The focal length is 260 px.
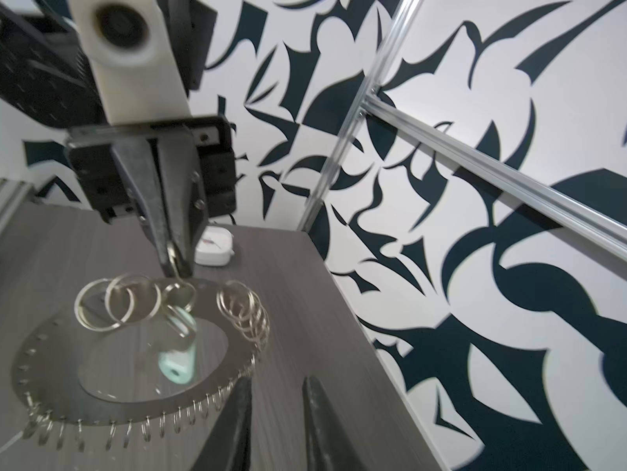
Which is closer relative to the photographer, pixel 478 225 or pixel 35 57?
pixel 35 57

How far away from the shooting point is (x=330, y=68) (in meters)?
0.670

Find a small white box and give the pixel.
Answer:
[215, 246]

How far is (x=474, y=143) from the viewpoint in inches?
20.83

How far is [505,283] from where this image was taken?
47.6 centimetres

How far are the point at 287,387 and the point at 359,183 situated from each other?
0.520 metres

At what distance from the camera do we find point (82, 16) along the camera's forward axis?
0.100m

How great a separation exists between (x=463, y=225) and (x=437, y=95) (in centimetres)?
26.3

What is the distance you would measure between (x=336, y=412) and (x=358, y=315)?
276mm

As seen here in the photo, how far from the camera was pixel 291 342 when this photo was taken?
1.733 ft

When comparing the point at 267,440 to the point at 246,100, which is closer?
the point at 267,440

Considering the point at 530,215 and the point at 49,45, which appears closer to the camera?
the point at 49,45

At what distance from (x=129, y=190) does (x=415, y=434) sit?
0.593 m

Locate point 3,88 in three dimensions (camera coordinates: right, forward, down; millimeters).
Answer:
(-239, 173, -107)

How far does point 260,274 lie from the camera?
2.077 ft

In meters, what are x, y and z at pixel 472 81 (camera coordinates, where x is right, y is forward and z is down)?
(0.291, 0.540, -0.271)

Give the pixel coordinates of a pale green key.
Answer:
[177,363]

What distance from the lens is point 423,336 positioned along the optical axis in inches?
22.50

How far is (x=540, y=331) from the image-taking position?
0.436 m
